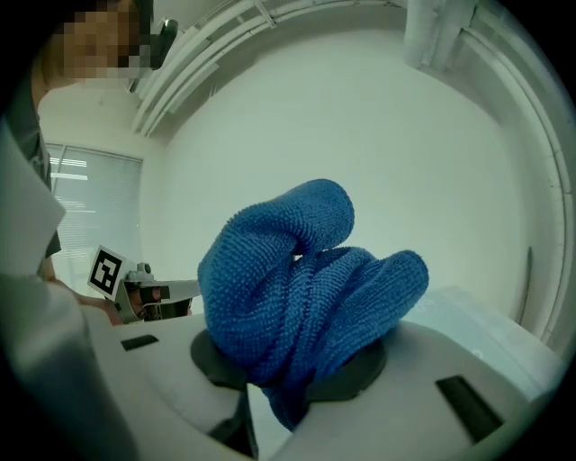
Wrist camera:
Depth of the spot at (385, 131) from the viewer? Roughly is fine.
Answer:
46 centimeters from the camera.
Depth of the spot at (189, 245) from the viewer? Roughly is fine.
Answer:
96 centimeters from the camera.
Depth of the spot at (343, 132) from the viewer? Roughly is fine.
Answer:
54 centimeters from the camera.
